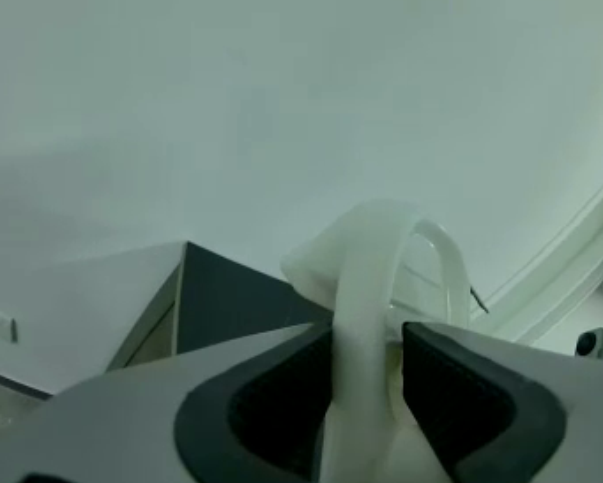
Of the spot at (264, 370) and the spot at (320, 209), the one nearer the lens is the spot at (264, 370).
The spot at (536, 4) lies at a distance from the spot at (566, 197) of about 50.4 centimeters.
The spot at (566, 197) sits 43.2 centimeters from the camera.
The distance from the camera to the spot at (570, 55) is 18.8 centimeters.
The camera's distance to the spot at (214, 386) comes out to 7.3 centimeters.
